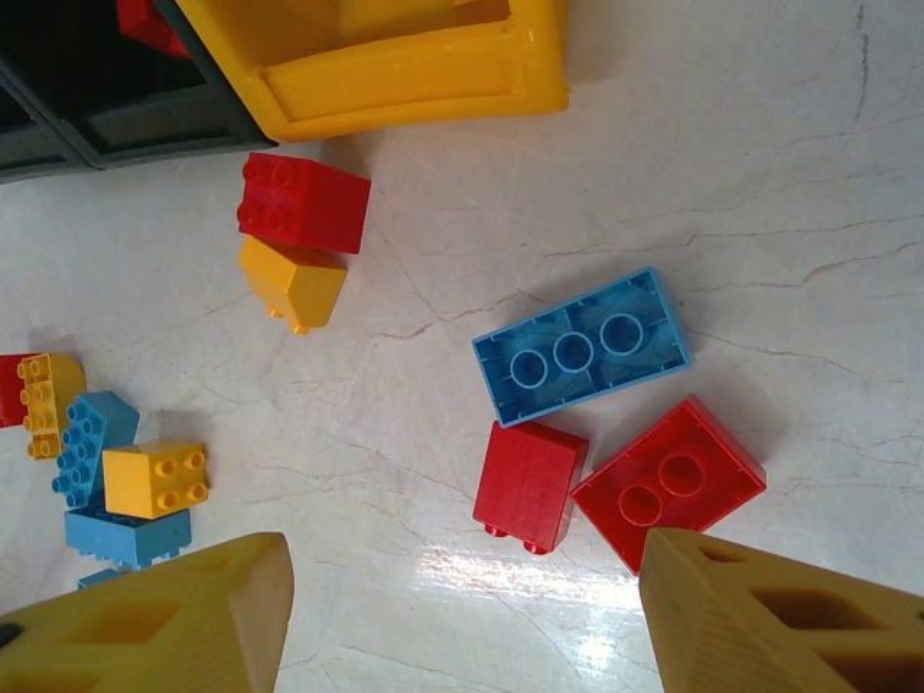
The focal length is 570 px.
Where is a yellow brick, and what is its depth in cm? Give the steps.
Pixel: (155, 480)
Endpoints: (104, 483), (205, 476)
Span in the image = √((205 - 104)² + (483 - 476)²) = 101 px
Physical span ≈ 4.9 cm
Distance from the camera = focal length · physical span / span in the image = 570 · 4.9 / 101 = 27.7 cm
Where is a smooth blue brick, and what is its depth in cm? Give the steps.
Pixel: (611, 340)
Endpoints: (564, 304), (597, 394)
Span in the image = √((597 - 564)² + (394 - 304)²) = 96 px
Physical span ≈ 3.1 cm
Distance from the camera = focal length · physical span / span in the image = 570 · 3.1 / 96 = 18.4 cm
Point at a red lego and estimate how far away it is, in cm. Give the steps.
Pixel: (685, 475)
Endpoints: (607, 539), (732, 437)
Span in the image = √((732 - 607)² + (539 - 437)²) = 161 px
Physical span ≈ 4.9 cm
Distance from the camera = focal length · physical span / span in the image = 570 · 4.9 / 161 = 17.3 cm
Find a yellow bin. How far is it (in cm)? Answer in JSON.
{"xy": [319, 68], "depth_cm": 19.6}
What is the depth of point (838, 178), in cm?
16.2
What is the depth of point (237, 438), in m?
0.286
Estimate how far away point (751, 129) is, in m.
0.172
